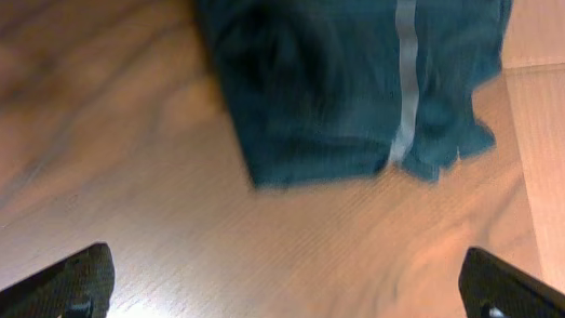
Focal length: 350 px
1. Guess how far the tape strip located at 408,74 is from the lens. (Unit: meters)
0.237
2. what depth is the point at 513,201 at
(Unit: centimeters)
33.1
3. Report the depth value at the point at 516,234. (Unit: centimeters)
34.0
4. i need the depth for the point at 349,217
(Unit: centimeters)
22.7
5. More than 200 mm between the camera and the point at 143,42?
No.
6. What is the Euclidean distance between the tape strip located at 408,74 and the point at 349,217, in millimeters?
106
